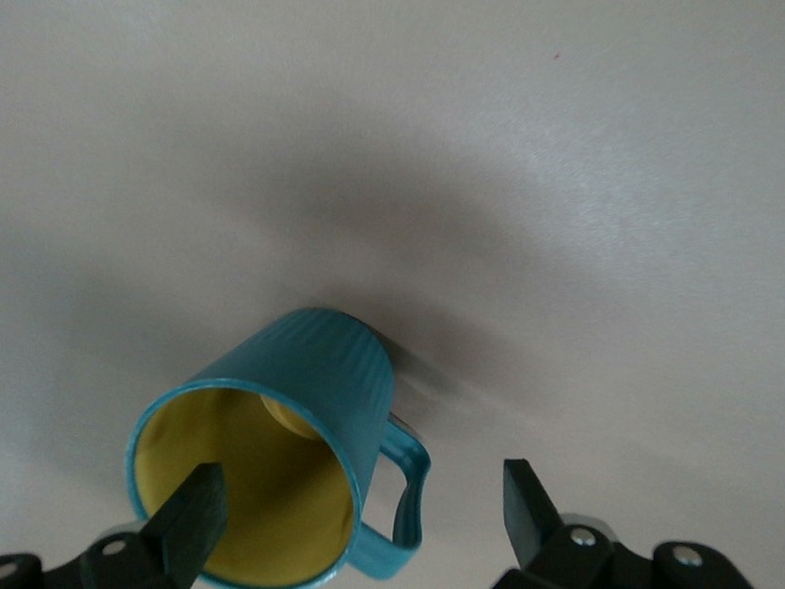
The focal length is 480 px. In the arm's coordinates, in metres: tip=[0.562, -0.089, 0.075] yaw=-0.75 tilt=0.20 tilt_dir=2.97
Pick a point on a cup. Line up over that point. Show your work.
Cup: pixel (306, 405)
Going straight down, the gripper lands at: (364, 469)
Gap right in the picture: about -0.017 m
Gap up in the picture: about 0.027 m
Picture right, in the arm's axes = (cos(yaw), sin(yaw)) = (cos(-0.75), sin(-0.75)) = (0.732, -0.682)
Picture up, in the arm's axes = (-sin(yaw), cos(yaw)) = (0.682, 0.732)
Move = gap right * picture right + gap up * picture up = -0.017 * (0.732, -0.682) + 0.027 * (0.682, 0.732) = (0.006, 0.031) m
Target = tip + move = (0.562, -0.089) + (0.006, 0.031) = (0.568, -0.058) m
Distance to move = sqrt(0.006^2 + 0.031^2) = 0.032 m
Lined up before moving (within 0.02 m)? 0.032 >= 0.02, so no
